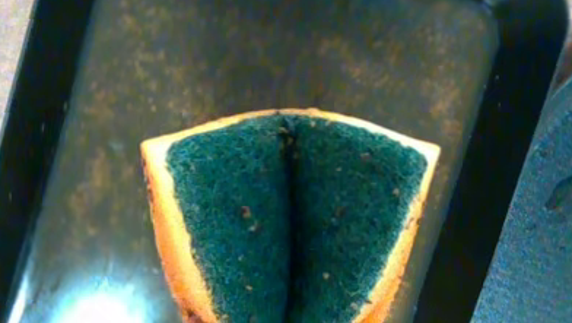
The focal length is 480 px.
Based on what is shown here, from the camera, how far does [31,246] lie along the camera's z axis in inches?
7.56

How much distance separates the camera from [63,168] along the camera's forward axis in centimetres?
19.4

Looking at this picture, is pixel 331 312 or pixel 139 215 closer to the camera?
pixel 331 312

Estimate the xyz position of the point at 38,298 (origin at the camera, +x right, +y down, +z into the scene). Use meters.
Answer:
(-0.104, 0.058, 0.194)

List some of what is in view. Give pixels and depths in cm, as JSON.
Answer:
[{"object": "green-and-orange sponge", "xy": [291, 224], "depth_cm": 8.9}]

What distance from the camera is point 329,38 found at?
0.687 feet

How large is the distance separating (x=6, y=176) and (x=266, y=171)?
0.118 metres

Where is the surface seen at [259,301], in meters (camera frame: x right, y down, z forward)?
(-0.005, 0.024, 0.080)

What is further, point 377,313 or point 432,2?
point 432,2

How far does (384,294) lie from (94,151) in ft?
0.486

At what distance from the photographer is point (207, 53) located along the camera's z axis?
202mm

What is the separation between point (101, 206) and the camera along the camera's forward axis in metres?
0.197

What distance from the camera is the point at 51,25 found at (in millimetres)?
168

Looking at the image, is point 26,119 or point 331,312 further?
point 26,119

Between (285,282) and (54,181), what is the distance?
0.146 meters

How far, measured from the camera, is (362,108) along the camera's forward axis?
0.700ft

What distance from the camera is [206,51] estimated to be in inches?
7.93

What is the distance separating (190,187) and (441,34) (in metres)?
0.169
